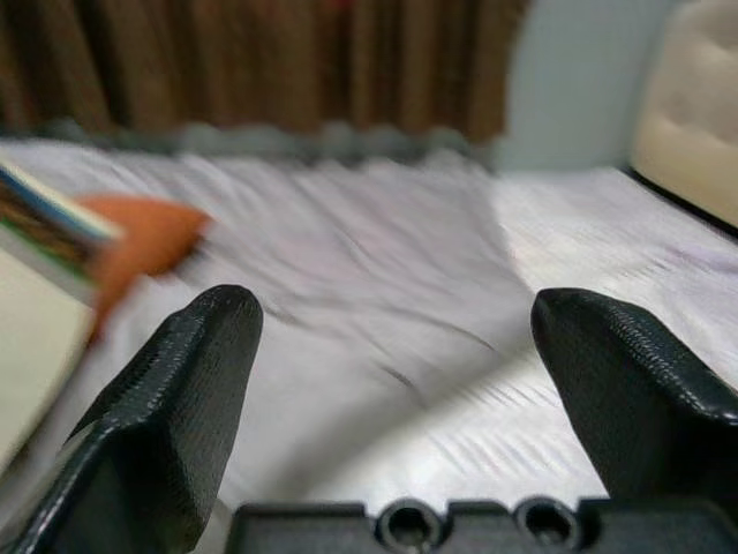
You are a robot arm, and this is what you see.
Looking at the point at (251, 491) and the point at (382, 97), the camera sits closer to the point at (251, 491).
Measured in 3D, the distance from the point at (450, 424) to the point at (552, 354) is 41 centimeters.
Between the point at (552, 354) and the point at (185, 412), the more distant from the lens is the point at (552, 354).
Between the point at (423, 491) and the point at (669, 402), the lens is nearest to the point at (669, 402).
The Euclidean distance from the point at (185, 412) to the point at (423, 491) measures 40 centimeters.
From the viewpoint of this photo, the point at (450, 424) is 48 centimeters away.
